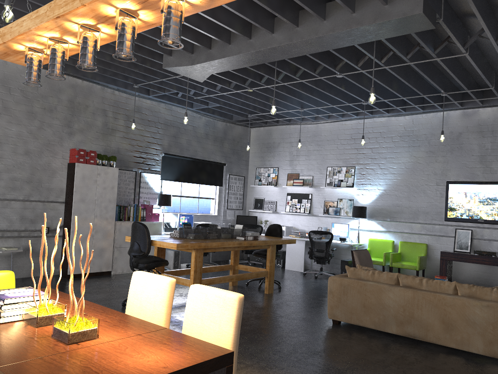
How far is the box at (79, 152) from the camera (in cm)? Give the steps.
Opposite edges: (69, 151), (87, 153)
Physical span ≈ 31.7 cm
Apparent span = sqrt((87 - 69)^2 + (153 - 151)^2) = 18 px
Focal length ≈ 430 px
Depth = focal length * physical span / apparent span = 430 * 31.7 / 18 = 757.3 cm
